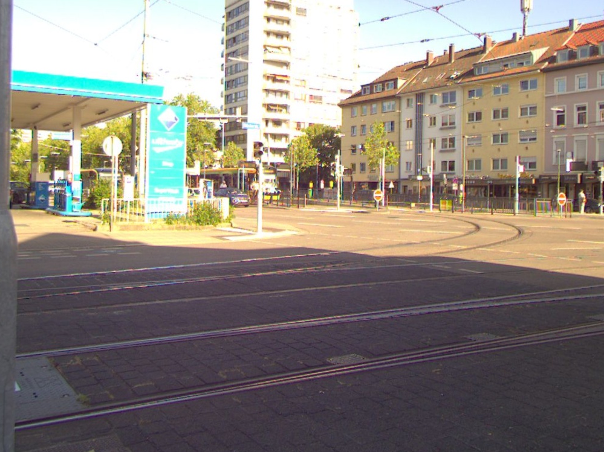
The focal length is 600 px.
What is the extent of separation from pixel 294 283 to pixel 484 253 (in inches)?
235

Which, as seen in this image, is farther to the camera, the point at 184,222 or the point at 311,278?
the point at 184,222

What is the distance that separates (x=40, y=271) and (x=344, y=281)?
451 cm

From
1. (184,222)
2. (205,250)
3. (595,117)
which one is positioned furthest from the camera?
(595,117)

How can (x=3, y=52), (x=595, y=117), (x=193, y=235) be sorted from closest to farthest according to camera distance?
(x=3, y=52), (x=193, y=235), (x=595, y=117)

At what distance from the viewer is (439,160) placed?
256 feet

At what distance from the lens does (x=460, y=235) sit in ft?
56.4

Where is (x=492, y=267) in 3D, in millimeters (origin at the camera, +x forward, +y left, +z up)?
(10545, -3201, -657)

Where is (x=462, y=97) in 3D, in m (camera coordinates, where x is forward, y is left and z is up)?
(73.47, -19.28, 15.12)

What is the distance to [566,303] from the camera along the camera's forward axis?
24.5ft

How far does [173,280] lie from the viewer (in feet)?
26.2

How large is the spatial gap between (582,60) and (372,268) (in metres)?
60.3

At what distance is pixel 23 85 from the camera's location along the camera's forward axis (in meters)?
20.4

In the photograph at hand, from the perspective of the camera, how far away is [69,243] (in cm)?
1407

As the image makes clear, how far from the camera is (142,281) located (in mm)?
8001

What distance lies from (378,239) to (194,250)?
17.5 ft

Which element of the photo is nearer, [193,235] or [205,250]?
[205,250]

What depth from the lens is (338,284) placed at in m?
8.31

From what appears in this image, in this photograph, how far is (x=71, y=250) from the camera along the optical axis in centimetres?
1236

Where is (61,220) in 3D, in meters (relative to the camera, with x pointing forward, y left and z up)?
(19.22, 8.03, 0.15)

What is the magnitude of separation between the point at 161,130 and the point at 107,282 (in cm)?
1198

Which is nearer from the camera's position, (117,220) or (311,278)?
(311,278)

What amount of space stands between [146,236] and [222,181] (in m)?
40.2
